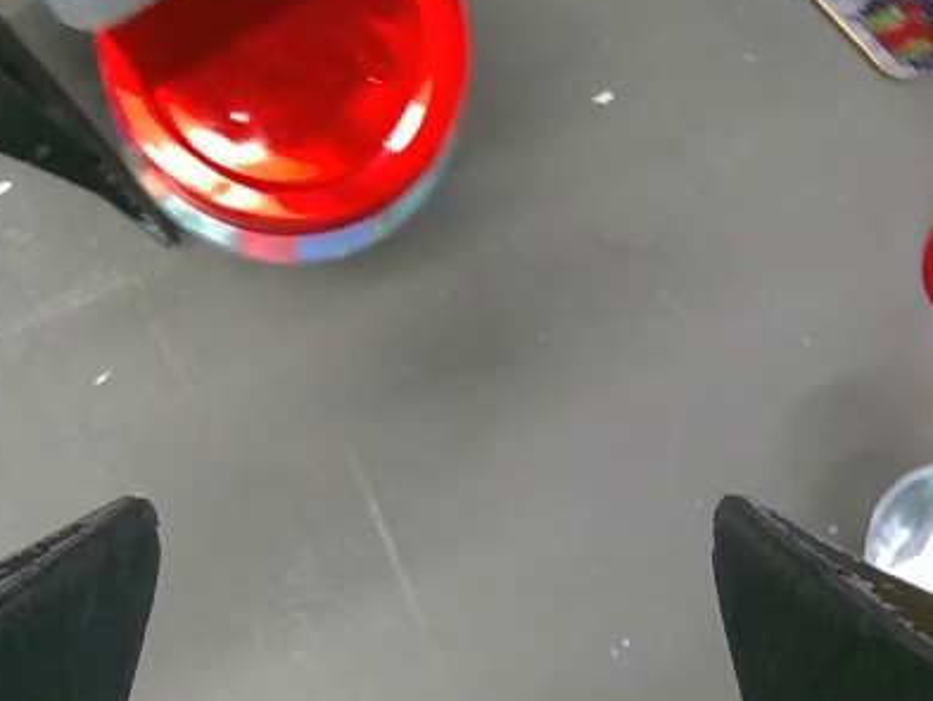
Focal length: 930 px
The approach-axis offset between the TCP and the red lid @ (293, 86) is 6.2 centimetres.
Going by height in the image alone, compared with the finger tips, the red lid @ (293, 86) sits higher.
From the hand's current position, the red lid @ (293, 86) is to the left.
